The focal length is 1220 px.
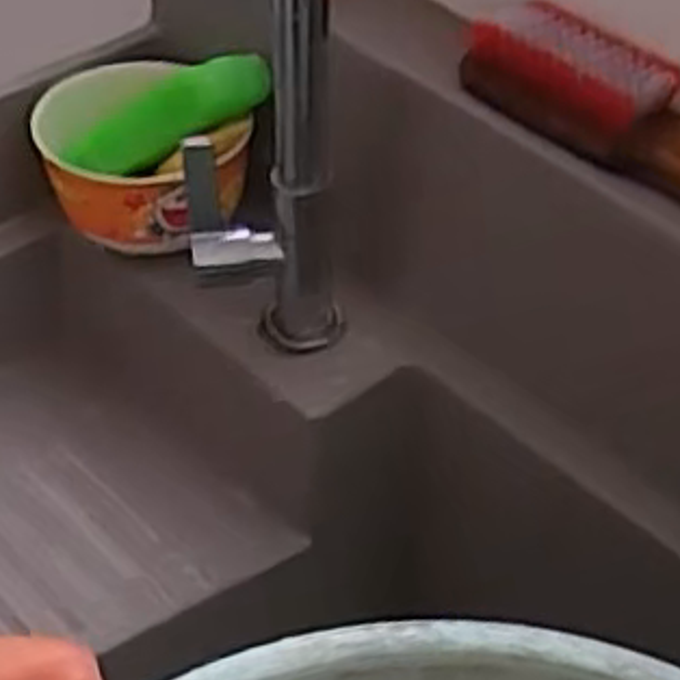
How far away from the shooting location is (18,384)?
0.68 m

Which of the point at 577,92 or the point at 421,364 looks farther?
the point at 421,364

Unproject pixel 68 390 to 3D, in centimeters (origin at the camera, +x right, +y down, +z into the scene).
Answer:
(-14.6, 2.9, 66.8)

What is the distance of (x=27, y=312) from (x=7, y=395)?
0.166 ft

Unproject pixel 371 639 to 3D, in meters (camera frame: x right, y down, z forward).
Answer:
(0.010, 0.101, 0.401)

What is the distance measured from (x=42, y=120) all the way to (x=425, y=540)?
11.69 inches

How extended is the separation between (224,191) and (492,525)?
0.22 m

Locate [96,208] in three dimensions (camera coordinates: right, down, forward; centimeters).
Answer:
(-12.2, -6.4, 64.1)

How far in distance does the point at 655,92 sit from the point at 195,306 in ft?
0.84

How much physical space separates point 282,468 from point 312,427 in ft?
0.10

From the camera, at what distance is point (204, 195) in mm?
648

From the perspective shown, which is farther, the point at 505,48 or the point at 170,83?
the point at 170,83

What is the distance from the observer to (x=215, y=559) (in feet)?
2.02

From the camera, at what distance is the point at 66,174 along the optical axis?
24.90 inches

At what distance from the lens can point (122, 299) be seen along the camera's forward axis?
25.83 inches

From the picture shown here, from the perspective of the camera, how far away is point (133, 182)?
2.062 ft

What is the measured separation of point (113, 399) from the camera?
0.66 metres

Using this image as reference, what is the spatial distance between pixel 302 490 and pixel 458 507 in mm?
83

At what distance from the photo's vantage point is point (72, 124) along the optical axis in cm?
67.1

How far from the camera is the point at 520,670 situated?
1.306ft
